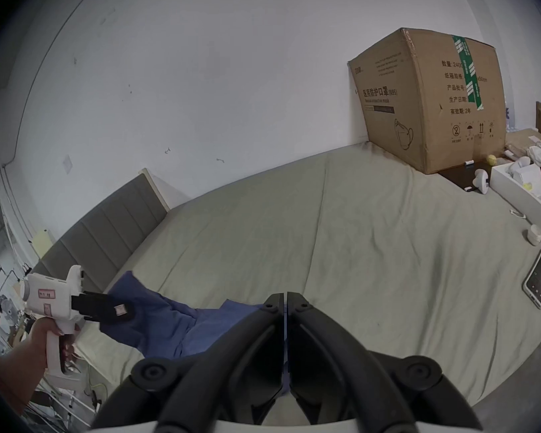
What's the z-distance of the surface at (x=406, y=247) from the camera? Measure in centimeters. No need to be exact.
32

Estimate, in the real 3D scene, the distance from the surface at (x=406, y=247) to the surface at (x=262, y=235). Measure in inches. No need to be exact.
15

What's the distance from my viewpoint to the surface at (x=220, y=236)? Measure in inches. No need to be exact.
26

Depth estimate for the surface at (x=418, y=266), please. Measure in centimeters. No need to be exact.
27

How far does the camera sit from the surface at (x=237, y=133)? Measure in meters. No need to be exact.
1.06

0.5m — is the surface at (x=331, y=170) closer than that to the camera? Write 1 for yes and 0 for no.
0

